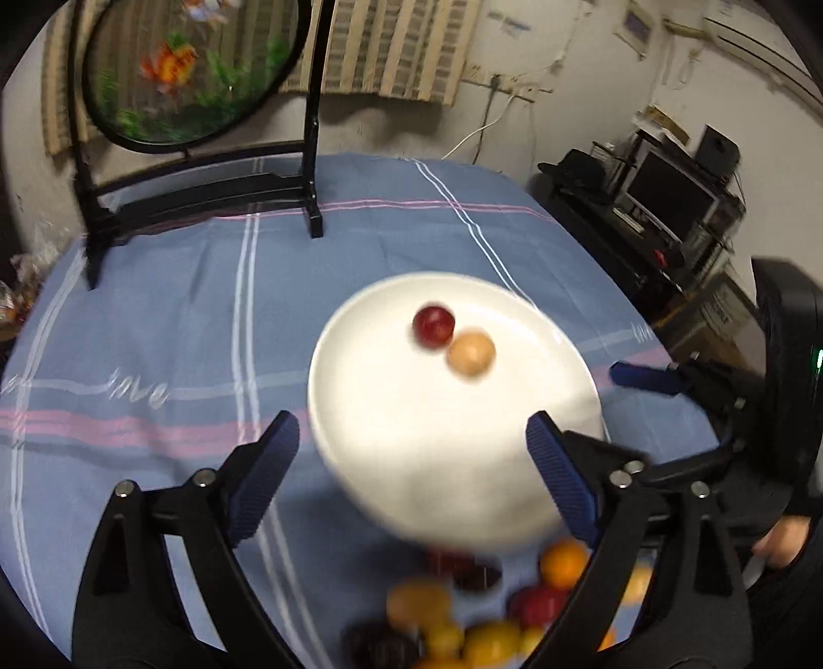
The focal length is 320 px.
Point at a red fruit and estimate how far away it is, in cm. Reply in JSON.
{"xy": [434, 326], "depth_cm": 26.9}
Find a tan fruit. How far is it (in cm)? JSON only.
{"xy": [470, 354], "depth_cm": 26.4}
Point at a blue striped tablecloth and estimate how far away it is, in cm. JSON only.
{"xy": [180, 334], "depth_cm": 24.2}
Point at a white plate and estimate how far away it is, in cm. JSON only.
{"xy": [370, 411], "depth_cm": 23.8}
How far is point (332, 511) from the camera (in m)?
0.19
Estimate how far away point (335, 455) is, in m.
0.19
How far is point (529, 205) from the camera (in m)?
0.55
